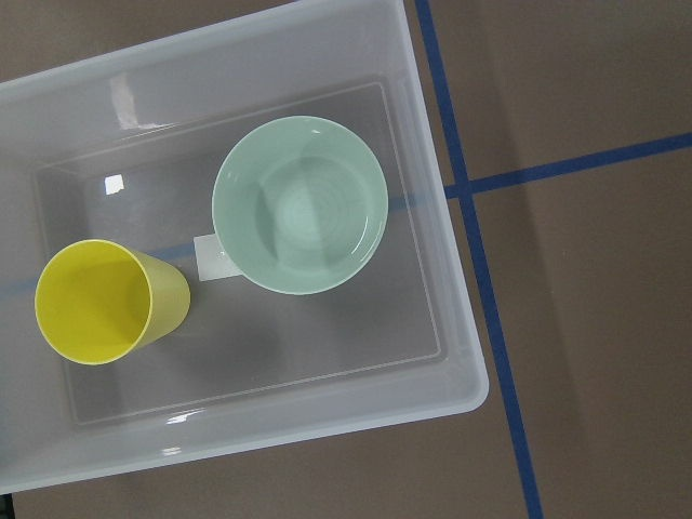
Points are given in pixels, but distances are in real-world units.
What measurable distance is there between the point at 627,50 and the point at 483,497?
33.9cm

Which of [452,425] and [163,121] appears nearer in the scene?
[452,425]

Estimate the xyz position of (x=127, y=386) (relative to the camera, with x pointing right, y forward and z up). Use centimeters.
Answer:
(-17.0, 39.1, -9.6)

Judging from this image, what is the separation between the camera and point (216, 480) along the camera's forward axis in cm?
37.9

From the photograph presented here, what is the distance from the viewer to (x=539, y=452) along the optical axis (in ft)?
1.165

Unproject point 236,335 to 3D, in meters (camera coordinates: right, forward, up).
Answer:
(-0.084, 0.383, -0.056)

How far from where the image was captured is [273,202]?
1.267ft

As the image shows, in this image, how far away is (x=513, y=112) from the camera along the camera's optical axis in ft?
1.213

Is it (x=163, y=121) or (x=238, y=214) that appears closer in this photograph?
(x=238, y=214)

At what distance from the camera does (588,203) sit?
36.1cm

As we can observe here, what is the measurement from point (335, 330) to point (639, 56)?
0.976ft

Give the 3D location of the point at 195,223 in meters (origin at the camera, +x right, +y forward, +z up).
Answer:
(-0.118, 0.392, 0.031)

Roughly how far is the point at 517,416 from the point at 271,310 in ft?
0.637

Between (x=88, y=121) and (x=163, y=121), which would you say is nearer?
(x=88, y=121)

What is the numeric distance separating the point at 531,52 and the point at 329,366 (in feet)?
0.906

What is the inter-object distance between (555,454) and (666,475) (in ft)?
0.248

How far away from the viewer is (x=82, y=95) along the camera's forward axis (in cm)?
32.9

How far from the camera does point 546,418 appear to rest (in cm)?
35.6

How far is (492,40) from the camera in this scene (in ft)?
1.229

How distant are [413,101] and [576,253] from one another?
0.168 metres

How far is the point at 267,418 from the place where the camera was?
32.6 cm
